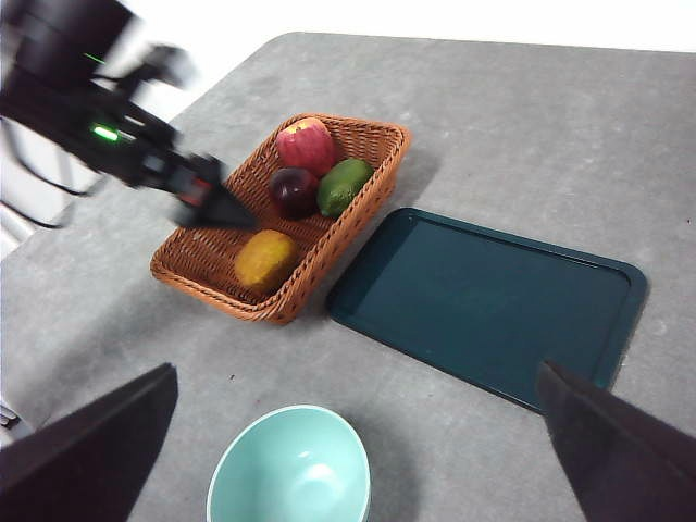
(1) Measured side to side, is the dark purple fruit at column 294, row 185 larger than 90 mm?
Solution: no
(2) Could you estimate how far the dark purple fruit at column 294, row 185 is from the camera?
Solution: 547 mm
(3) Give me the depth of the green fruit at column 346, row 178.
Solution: 537 mm
